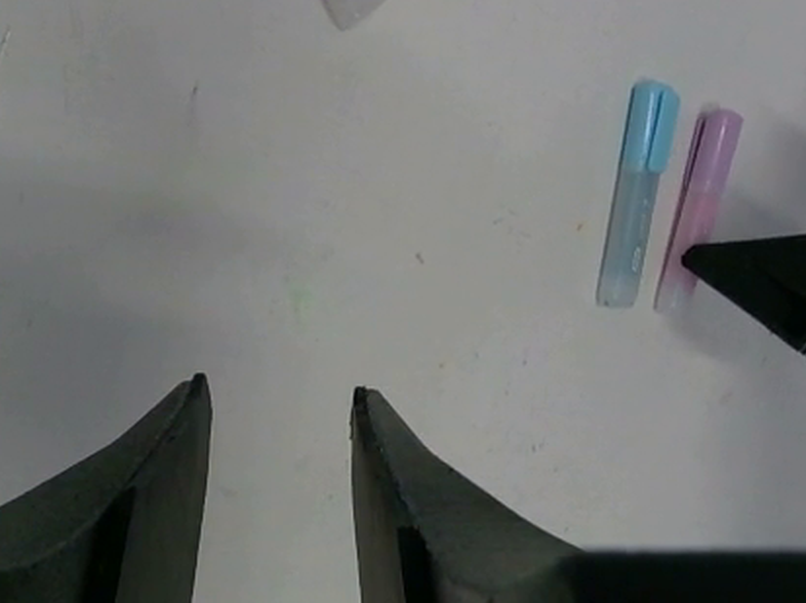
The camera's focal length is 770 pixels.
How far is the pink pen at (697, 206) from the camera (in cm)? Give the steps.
Physical span ~ 11.6 cm
Edge pixels: (672, 308), (722, 110)
Apparent span = sqrt((722 - 672)**2 + (308 - 110)**2) = 204 px
Distance from the camera = focal length * physical span / apparent span = 770 * 11.6 / 204 = 43.8 cm
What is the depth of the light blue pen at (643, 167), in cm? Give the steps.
Physical span ~ 11.7 cm
Edge pixels: (619, 306), (658, 83)
Apparent span = sqrt((658 - 619)**2 + (306 - 83)**2) = 226 px
Distance from the camera = focal length * physical span / apparent span = 770 * 11.7 / 226 = 39.9 cm
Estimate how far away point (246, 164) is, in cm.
28.7
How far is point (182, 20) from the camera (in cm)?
26.1
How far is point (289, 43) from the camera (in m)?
0.28
